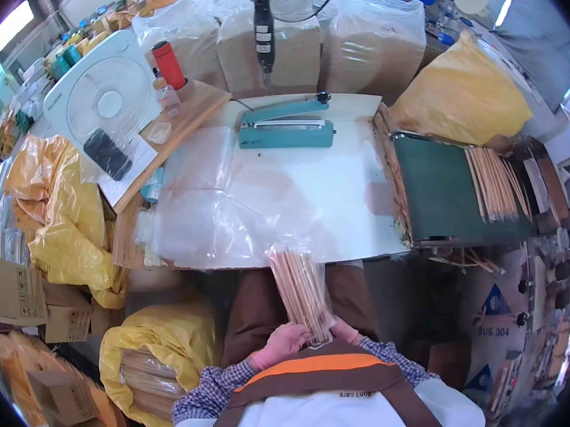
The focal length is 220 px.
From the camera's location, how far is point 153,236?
0.593 metres

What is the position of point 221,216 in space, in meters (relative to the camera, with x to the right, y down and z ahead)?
(-0.175, 0.010, 0.589)

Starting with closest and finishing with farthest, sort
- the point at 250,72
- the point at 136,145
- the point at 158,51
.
the point at 158,51, the point at 136,145, the point at 250,72

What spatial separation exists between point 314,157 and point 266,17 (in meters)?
0.513

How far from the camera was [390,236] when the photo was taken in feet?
1.948

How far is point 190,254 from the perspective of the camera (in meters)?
0.591

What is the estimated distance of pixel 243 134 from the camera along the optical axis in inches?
26.45

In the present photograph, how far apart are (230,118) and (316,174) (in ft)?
1.173

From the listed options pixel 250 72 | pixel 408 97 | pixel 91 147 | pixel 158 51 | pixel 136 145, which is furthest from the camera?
pixel 250 72

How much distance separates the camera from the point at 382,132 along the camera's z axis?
69.6 centimetres

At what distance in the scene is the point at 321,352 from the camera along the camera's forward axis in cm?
31.2

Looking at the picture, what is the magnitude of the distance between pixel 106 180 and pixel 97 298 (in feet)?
1.717

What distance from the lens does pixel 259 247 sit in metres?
0.575

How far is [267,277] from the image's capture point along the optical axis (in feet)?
1.784

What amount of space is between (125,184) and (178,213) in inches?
7.61

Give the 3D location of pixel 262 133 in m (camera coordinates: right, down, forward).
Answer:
(-0.074, -0.258, 0.671)

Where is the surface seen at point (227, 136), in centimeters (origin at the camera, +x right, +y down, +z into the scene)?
(-19.9, -26.4, 70.7)

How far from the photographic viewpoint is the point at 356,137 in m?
0.723

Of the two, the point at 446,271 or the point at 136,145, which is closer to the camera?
the point at 136,145

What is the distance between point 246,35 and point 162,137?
0.618 m

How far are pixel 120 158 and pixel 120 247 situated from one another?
0.254 m

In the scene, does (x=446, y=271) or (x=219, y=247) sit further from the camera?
(x=446, y=271)
